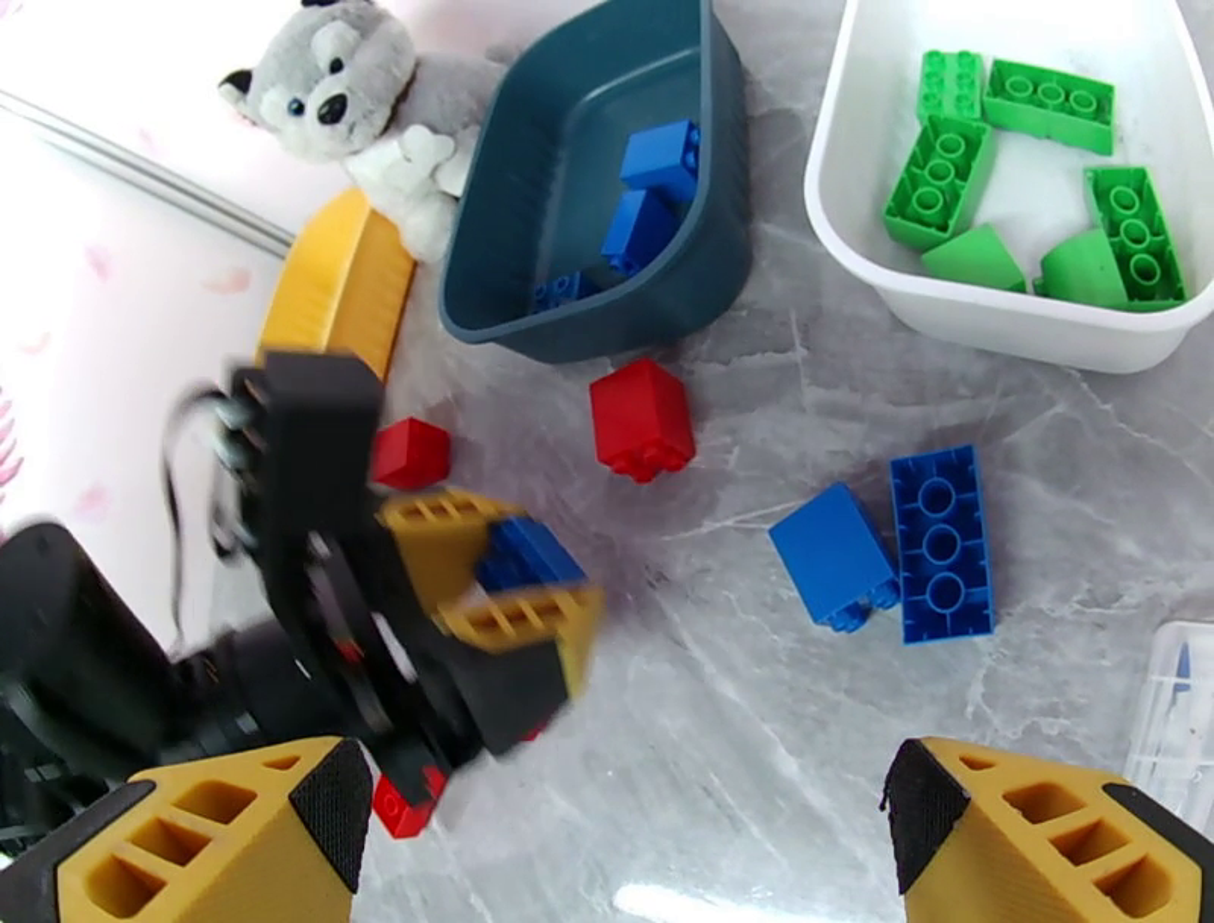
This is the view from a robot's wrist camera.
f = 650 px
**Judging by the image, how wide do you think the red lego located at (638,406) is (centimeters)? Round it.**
About 4 centimeters across.

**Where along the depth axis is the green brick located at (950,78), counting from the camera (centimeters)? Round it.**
Close to 22 centimeters.

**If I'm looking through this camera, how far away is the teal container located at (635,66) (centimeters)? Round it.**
It's about 37 centimeters away.

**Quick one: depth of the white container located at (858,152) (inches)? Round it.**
9 inches.

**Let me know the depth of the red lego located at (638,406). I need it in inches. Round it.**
I'd say 11 inches.

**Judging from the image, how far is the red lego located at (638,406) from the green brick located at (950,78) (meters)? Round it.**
~0.22 meters

